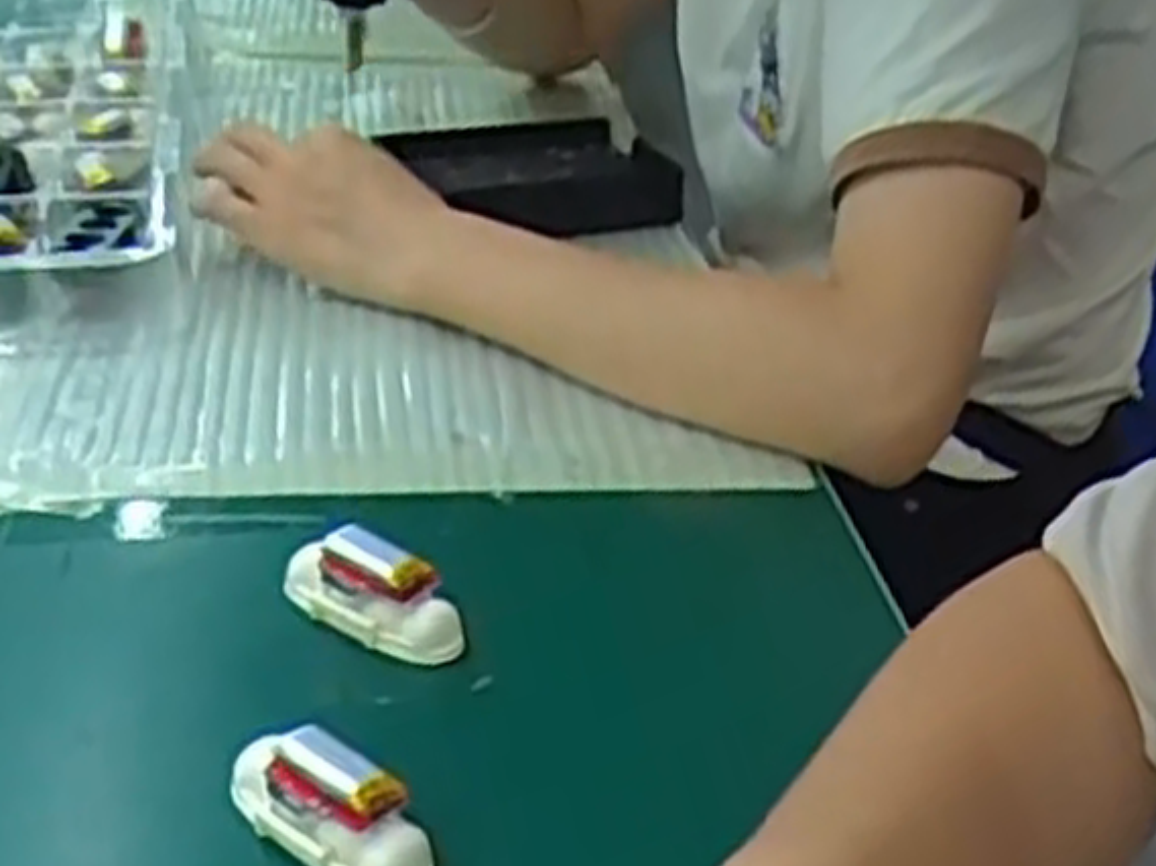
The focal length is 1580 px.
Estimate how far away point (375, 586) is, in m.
0.47
